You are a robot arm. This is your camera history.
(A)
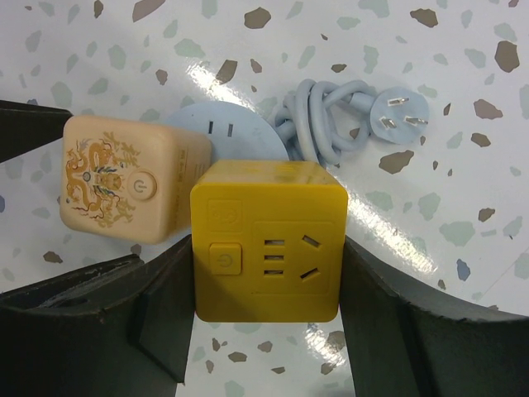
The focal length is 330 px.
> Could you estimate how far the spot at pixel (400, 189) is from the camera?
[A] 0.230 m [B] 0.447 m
[A] 0.230 m
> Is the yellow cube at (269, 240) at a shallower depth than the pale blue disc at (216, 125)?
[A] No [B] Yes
[B] Yes
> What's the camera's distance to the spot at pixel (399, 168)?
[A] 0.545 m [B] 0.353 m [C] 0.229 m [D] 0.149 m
[C] 0.229 m
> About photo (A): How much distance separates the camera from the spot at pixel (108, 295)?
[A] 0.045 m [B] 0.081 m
[B] 0.081 m
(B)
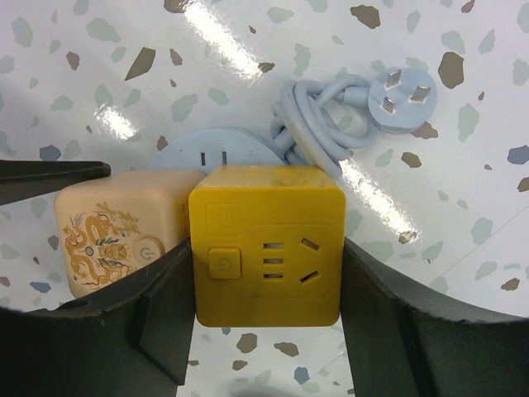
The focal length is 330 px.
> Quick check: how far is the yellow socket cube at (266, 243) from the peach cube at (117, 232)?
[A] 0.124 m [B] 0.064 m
[B] 0.064 m
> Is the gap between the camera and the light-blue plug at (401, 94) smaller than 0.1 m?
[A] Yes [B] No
[B] No
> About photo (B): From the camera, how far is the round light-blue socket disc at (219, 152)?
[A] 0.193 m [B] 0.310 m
[A] 0.193 m
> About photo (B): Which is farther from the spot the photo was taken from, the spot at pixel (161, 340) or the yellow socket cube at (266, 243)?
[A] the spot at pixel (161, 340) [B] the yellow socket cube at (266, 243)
[B] the yellow socket cube at (266, 243)
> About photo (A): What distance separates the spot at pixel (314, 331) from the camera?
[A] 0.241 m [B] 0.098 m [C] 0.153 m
[A] 0.241 m
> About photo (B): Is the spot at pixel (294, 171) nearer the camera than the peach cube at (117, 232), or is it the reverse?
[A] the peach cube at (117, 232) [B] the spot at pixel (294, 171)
[A] the peach cube at (117, 232)
